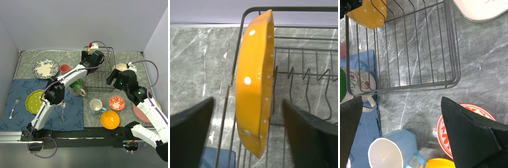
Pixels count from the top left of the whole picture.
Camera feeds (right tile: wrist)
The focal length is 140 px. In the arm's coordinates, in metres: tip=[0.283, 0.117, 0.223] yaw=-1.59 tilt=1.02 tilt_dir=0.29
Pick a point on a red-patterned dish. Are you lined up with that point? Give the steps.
Red-patterned dish: pixel (443, 134)
Where the gripper would land if lowered vertically: (443, 96)
Error right in the image ~ 0.010 m
Error up in the image ~ -0.077 m
Image right, in the arm's axes = (cos(yaw), sin(yaw)) = (cos(-1.59), sin(-1.59)) = (-0.019, -1.000)
Image up, in the arm's axes = (-sin(yaw), cos(yaw)) = (1.000, -0.019)
Move = error right * image right + error up * image up = 0.010 * (-0.019, -1.000) + (-0.077) * (1.000, -0.019) = (-0.077, -0.009) m
Goal = tip + move = (0.283, 0.117) + (-0.077, -0.009) = (0.206, 0.108) m
Length of the move = sqrt((-0.077)**2 + (-0.009)**2) = 0.078 m
Lined up (within 0.02 m)? 0.078 >= 0.02, so no
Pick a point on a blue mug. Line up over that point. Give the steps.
Blue mug: pixel (393, 151)
Where the gripper would land if lowered vertically: (443, 96)
Error right in the image ~ -0.100 m
Error up in the image ~ -0.124 m
Image right, in the arm's axes = (cos(yaw), sin(yaw)) = (cos(-1.59), sin(-1.59)) = (-0.019, -1.000)
Image up, in the arm's axes = (-sin(yaw), cos(yaw)) = (1.000, -0.019)
Move = error right * image right + error up * image up = -0.100 * (-0.019, -1.000) + (-0.124) * (1.000, -0.019) = (-0.122, 0.102) m
Goal = tip + move = (0.283, 0.117) + (-0.122, 0.102) = (0.161, 0.219) m
Length of the move = sqrt((-0.122)**2 + 0.102**2) = 0.159 m
Lined up before moving (within 0.02 m)? 0.159 >= 0.02, so no
